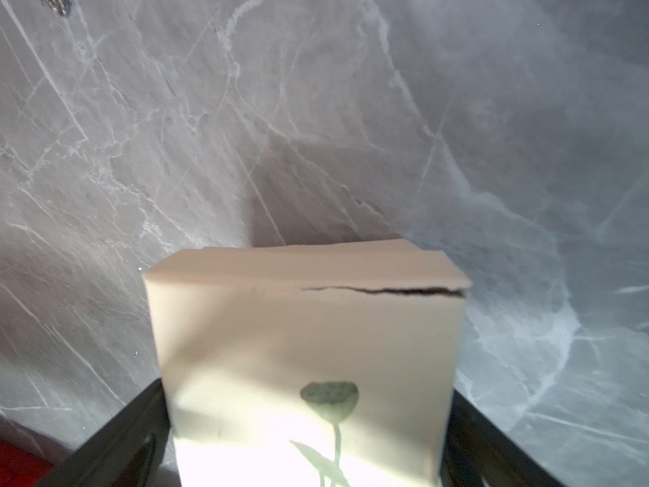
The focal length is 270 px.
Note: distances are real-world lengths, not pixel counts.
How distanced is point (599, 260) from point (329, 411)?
0.385ft

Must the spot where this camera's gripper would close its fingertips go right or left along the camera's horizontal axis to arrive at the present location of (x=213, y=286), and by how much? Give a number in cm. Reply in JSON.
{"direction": "left", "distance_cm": 2.2}

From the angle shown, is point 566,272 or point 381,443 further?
point 566,272

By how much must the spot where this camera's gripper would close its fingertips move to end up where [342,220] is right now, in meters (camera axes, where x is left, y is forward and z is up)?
(-0.017, 0.026, 0.058)

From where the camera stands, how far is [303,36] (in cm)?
10.4

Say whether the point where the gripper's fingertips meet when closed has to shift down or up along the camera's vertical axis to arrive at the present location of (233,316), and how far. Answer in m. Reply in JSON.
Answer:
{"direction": "up", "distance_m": 0.030}

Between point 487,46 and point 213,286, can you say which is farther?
point 487,46

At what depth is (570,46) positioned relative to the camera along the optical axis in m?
0.10

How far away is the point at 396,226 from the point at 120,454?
114 mm

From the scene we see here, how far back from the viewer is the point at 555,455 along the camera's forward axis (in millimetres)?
142

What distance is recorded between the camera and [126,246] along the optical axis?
13.5 cm

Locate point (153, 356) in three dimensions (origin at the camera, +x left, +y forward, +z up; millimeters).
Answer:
(101, 153, -62)

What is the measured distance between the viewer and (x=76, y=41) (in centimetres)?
11.0

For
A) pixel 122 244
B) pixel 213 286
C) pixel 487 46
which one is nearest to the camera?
pixel 213 286

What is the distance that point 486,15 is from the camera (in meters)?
0.10

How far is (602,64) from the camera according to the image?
0.10 metres

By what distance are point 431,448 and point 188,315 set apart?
77 mm

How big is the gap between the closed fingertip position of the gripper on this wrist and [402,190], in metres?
0.08

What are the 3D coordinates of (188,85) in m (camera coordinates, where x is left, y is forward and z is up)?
(0.059, 0.112, 0.064)

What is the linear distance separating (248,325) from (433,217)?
8.5 cm

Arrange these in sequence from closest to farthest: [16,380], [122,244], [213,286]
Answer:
1. [213,286]
2. [122,244]
3. [16,380]

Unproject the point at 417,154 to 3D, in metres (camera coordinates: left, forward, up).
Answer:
(-0.036, 0.112, 0.033)

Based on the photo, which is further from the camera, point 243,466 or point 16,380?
point 16,380

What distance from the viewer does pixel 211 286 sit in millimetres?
74

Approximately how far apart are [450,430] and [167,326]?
0.288 ft

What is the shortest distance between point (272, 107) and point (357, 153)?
0.130 feet

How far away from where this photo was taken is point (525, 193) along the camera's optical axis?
11.2 cm
